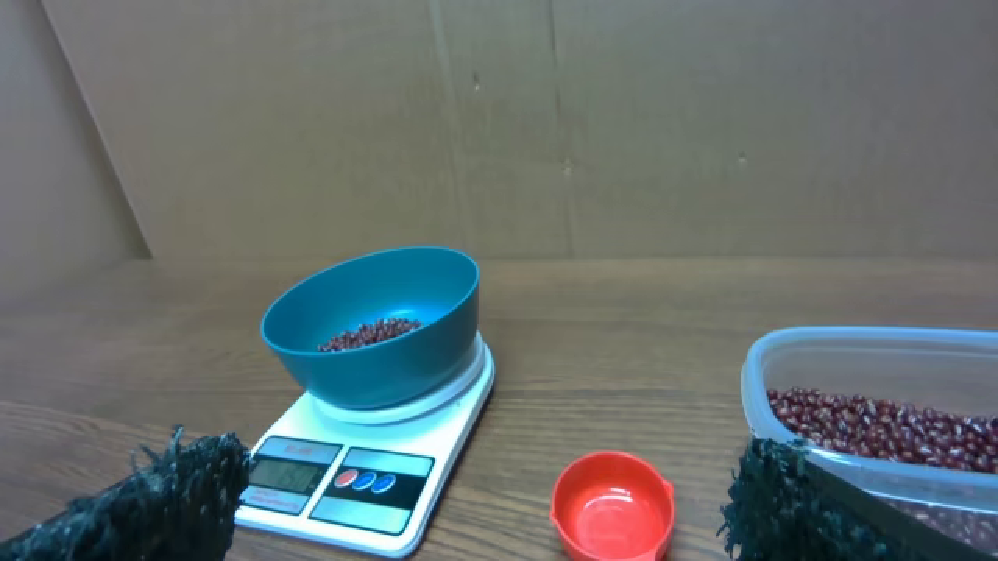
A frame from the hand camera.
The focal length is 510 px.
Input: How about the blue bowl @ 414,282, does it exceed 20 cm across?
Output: No.
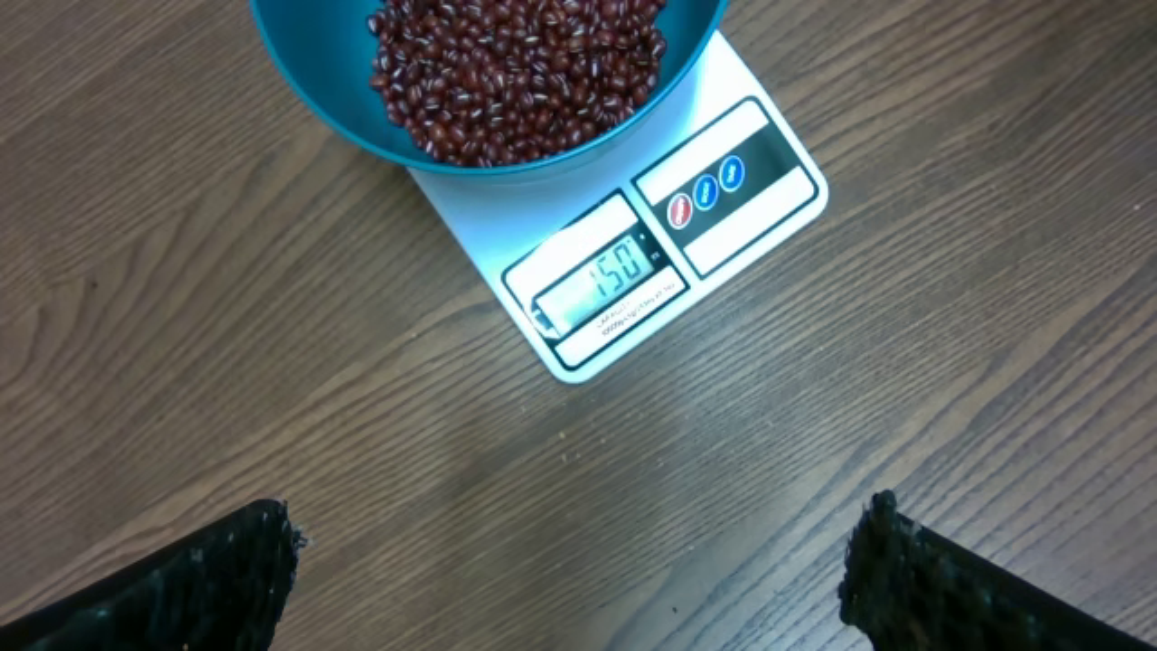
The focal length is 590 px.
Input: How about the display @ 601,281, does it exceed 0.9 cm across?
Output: Yes.
